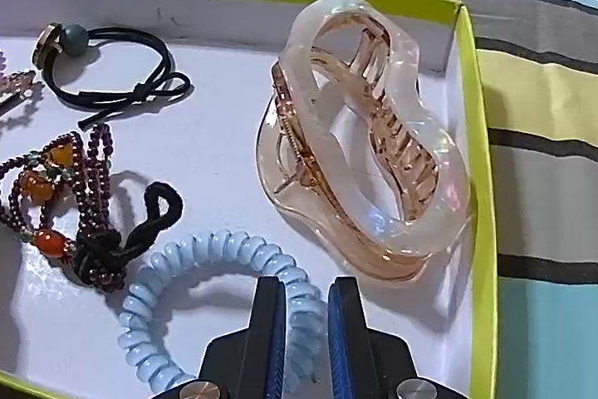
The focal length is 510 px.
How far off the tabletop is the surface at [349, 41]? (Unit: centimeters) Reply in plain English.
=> Its height is 3.2cm.
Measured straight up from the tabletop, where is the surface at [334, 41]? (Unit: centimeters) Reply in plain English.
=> It's 3.2cm up.
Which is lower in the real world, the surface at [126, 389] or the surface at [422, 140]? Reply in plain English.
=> It's the surface at [126, 389].
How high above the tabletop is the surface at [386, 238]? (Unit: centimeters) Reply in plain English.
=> Its height is 3.1cm.
